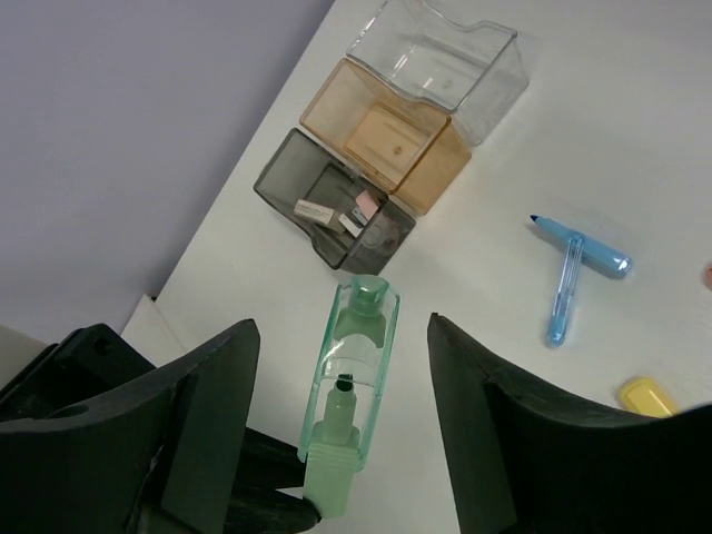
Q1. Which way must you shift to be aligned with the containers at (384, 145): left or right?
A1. right

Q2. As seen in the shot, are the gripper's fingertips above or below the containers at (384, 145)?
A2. below

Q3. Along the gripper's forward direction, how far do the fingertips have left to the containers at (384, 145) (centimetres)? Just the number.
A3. 32.1

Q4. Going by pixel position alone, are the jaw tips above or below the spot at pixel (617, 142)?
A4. below

